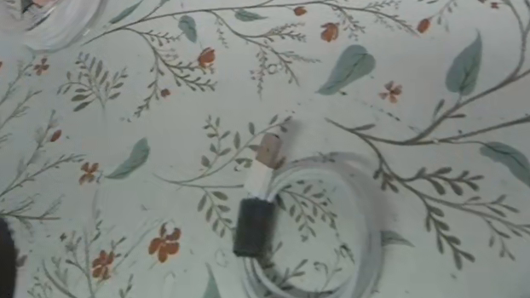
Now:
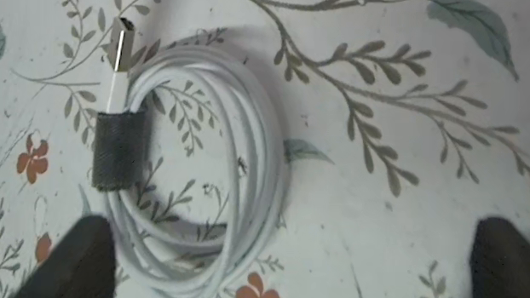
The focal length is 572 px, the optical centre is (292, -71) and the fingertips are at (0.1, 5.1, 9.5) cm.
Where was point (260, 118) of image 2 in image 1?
[365, 211]
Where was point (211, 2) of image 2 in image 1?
[326, 135]
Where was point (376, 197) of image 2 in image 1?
[445, 270]
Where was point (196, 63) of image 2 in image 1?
[326, 168]
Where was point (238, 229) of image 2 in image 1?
[352, 286]
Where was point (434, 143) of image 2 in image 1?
[485, 234]
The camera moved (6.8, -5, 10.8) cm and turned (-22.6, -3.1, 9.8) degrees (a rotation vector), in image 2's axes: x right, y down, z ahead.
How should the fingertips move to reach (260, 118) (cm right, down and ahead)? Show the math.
Match in image 1: (365, 211)
Lens distortion: small, but non-square pixels can throw off triangulation
Estimated depth ≈ 17.2 cm
Right of the camera ≈ -1.0 cm
Down from the camera ≈ 5.3 cm
From the fingertips = (right, down, depth) − fingertips = (-1.0, 5.3, 17.2) − (0.1, 5.1, 9.5) = (-1.1, 0.2, 7.7) cm
Between the fingers? no
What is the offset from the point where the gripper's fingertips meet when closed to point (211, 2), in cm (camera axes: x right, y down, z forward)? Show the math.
Match in image 1: (326, 135)
Lens distortion: small
Corrected for the turn = (326, 135) rotated by (22.6, 3.1, -9.8) degrees = (369, -108)
Disparity in x = 369 − 211 = 158 px
Pixels from centre = 369 − 292 = 77 px
Depth = (focal length × move right − pixels from centre × move ahead) / disparity = (572 × 6.8 − 77 × 10.8) / 158 = (3889.6 − 831.6) / 158 = 3058 / 158 = 19.4 cm
Right of the camera ≈ -2.7 cm
Down from the camera ≈ 2.3 cm
From the fingertips = (right, down, depth) − fingertips = (-2.7, 2.3, 19.4) − (0.1, 5.1, 9.5) = (-2.8, -2.8, 9.9) cm
Between the fingers? no
